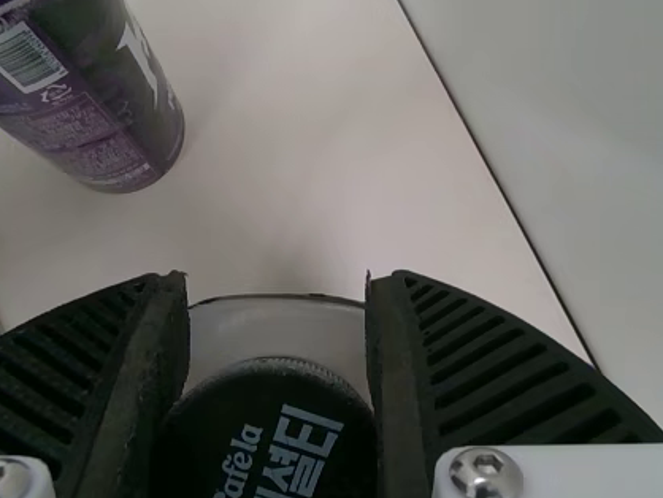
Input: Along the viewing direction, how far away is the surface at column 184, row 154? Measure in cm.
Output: roughly 27.5 cm
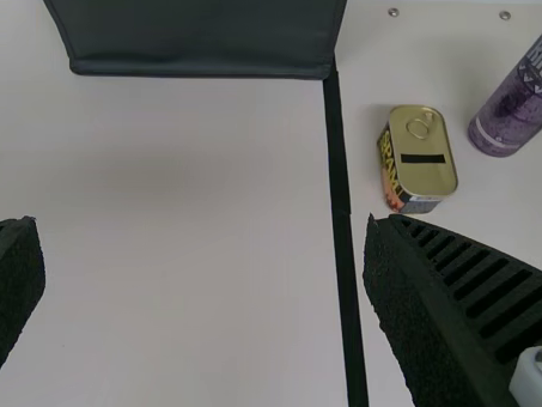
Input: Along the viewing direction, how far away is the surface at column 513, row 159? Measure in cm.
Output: roughly 52.0 cm
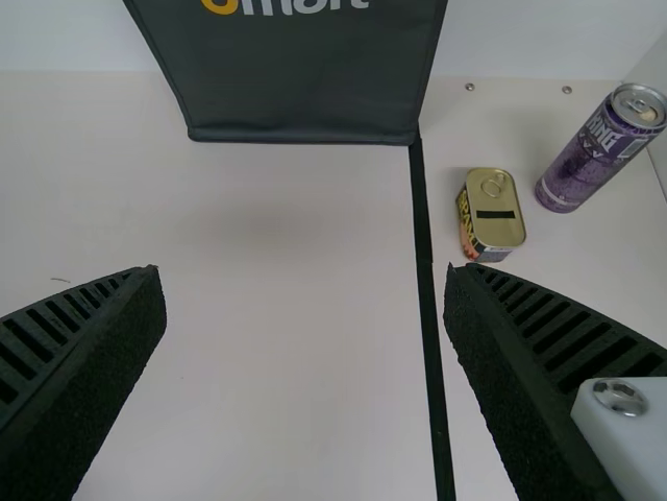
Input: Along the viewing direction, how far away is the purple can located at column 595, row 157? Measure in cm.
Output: roughly 40.8 cm
